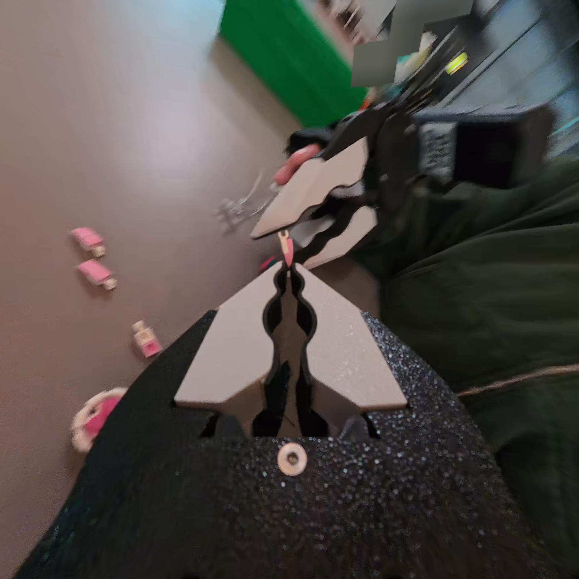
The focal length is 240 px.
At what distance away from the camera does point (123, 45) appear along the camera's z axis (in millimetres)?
270

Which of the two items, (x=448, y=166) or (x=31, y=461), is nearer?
(x=31, y=461)

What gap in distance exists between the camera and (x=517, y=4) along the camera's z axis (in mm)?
3846

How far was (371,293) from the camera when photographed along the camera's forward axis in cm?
36.3

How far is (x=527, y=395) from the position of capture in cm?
20.9

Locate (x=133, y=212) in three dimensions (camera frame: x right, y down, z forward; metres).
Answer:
(-0.120, -0.060, 0.188)

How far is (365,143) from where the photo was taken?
0.563 ft

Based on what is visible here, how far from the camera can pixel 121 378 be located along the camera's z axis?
138 mm

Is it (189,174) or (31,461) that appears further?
(189,174)

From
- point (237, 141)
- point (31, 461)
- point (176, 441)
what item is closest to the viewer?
point (176, 441)

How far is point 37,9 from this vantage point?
220mm

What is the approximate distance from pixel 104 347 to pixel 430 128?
269 millimetres

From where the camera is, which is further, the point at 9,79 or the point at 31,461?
the point at 9,79

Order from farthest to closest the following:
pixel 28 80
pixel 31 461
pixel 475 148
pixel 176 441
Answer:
pixel 28 80 → pixel 475 148 → pixel 31 461 → pixel 176 441

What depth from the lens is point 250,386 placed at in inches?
2.66

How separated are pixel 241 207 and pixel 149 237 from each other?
11.2 cm

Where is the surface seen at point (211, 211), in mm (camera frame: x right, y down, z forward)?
(-77, -77, 239)

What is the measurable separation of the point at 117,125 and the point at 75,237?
128 mm

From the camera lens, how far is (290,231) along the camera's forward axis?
228mm

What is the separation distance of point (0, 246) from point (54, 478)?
121mm

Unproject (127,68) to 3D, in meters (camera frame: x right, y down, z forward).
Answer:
(-0.170, -0.234, 0.257)

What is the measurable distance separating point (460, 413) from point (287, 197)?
0.450 feet

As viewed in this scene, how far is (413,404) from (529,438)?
22.3 cm
